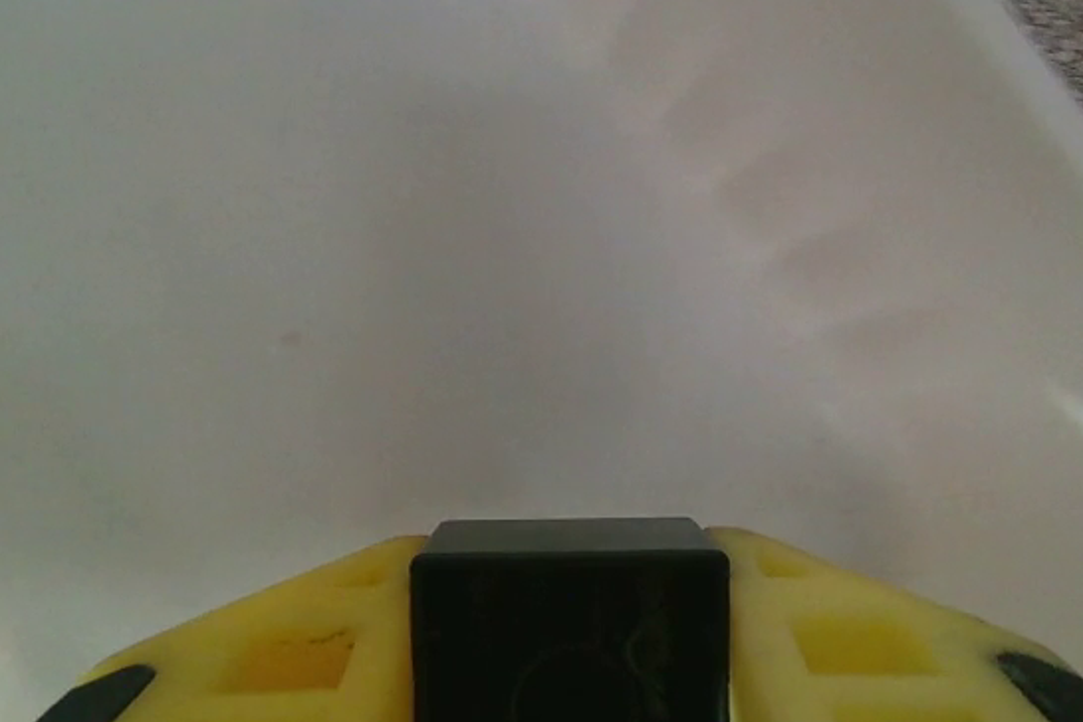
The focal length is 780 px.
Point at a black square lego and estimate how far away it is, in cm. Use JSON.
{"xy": [572, 639], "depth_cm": 7.6}
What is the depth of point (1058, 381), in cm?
15.0
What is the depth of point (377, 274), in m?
0.127
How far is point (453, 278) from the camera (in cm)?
12.9
